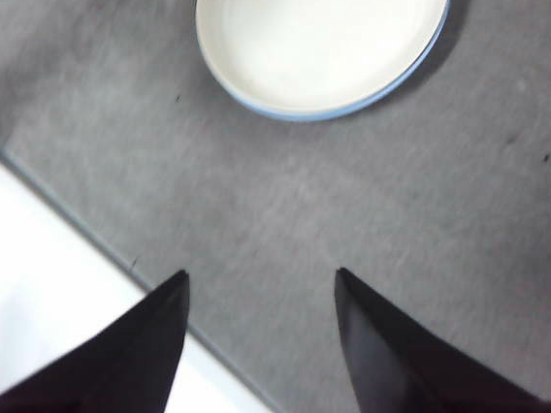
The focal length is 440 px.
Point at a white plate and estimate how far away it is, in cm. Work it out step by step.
Position in the image: (311, 32)
Endpoints: (197, 33), (438, 33)
Apparent span = 438 − 197 = 241 px
True span ≈ 19.7 cm
Depth = focal length × true span ÷ apparent span = 440 × 19.7 ÷ 241 = 36.0 cm
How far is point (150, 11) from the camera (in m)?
0.452
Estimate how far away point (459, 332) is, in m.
0.289
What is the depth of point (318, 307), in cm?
32.4
